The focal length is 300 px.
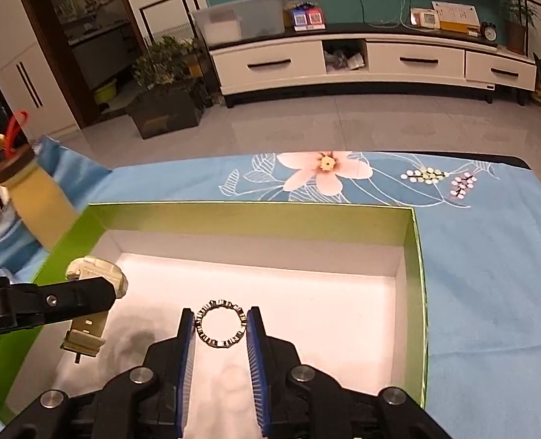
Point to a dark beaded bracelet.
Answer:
(221,324)

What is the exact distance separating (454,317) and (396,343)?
5.8cm

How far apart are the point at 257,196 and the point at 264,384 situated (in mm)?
267

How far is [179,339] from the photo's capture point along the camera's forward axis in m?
0.09

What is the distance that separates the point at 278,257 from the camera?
0.24 metres

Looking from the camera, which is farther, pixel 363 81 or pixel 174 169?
pixel 363 81

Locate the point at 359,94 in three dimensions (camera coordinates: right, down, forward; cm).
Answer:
(53.2, -71.8, 159.0)

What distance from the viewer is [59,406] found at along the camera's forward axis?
5.0cm

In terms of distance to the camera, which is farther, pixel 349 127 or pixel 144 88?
pixel 144 88

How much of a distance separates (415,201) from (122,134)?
1.97 metres

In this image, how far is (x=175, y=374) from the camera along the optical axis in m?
0.08

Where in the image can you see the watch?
(91, 324)

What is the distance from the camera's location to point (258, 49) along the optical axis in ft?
4.65

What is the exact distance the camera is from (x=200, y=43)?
5.142ft

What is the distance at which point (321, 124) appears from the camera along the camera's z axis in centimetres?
138.9

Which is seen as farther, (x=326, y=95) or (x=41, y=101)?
(x=41, y=101)

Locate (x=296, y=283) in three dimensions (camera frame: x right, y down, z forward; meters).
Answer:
(0.021, 0.050, 0.236)

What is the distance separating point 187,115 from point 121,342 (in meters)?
1.55

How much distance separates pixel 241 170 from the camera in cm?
37.0
